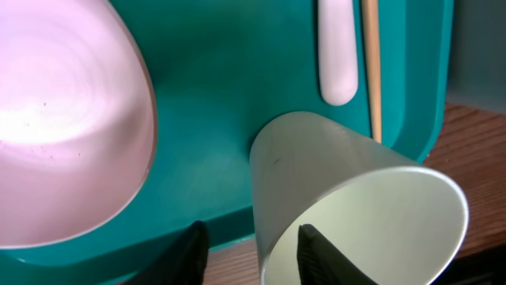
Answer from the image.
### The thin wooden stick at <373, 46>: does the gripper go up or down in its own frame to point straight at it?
Up.

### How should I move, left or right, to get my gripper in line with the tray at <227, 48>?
Left.

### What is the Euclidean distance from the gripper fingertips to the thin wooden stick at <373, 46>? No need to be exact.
12 cm.

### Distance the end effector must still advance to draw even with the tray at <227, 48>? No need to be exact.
7 cm.

